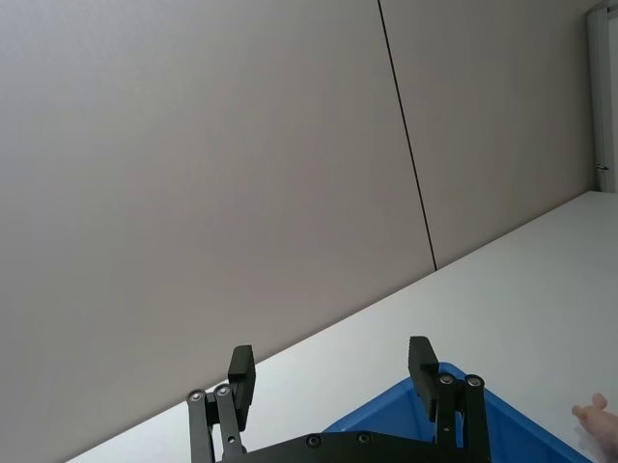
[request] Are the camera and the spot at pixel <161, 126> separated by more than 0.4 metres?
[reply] yes
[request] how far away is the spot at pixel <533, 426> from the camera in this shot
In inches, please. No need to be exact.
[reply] 11 inches
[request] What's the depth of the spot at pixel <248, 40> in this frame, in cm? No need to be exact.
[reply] 50 centimetres
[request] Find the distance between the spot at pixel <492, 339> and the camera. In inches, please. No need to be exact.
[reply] 19 inches
